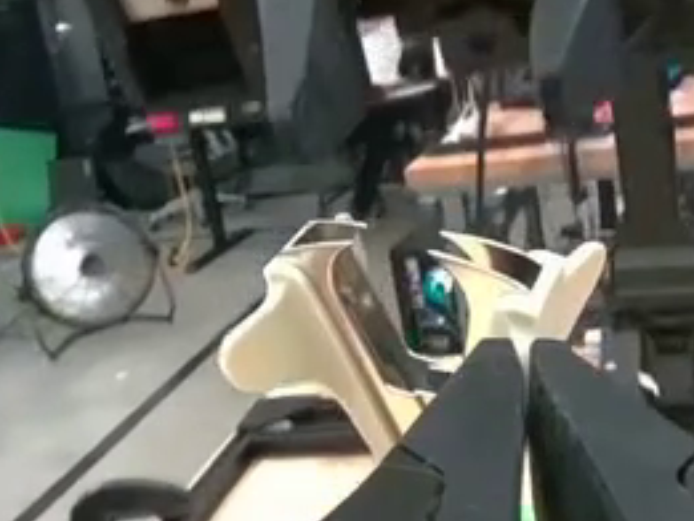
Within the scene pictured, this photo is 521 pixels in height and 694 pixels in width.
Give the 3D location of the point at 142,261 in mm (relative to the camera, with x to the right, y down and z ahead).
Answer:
(-887, 2, 3940)

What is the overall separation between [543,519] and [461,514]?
0.032 meters

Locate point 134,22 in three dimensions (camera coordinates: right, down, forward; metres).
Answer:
(-0.052, -0.059, 0.218)

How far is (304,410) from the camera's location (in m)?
0.802

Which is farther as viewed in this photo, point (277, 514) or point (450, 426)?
point (277, 514)

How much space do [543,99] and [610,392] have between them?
0.053 m

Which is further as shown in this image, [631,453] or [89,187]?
[89,187]

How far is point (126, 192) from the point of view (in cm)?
570.6

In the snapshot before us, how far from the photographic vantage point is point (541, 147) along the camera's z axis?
189.8cm

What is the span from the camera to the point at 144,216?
5.635 meters

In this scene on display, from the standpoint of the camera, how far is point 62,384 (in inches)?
138.45

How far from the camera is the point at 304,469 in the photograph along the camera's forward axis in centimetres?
73.2

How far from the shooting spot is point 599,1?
5.28 inches

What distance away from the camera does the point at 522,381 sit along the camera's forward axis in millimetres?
91

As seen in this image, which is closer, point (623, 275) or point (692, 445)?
point (692, 445)

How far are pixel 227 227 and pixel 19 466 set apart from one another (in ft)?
8.608

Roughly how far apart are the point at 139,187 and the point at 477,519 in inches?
228.07

